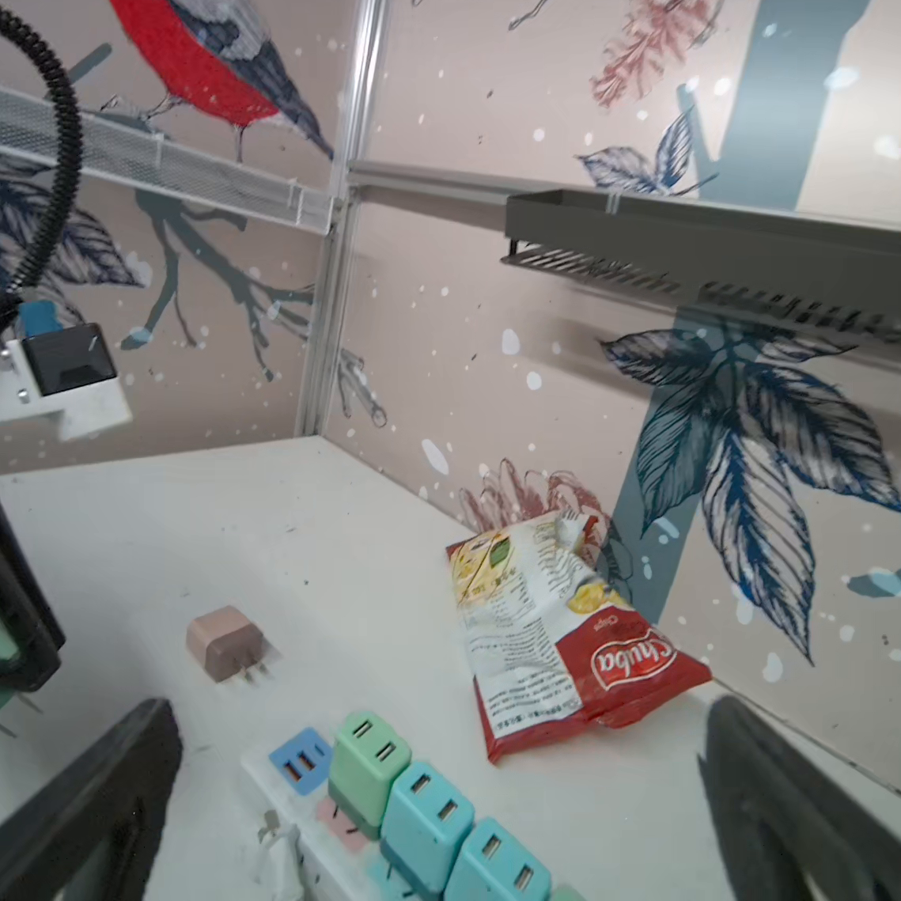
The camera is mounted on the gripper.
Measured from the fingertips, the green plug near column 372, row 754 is 23 cm away.
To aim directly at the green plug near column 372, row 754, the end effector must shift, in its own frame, down.
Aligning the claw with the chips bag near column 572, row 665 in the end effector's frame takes 11 cm to the right and 27 cm down.
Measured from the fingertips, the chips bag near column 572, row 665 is 37 cm away.
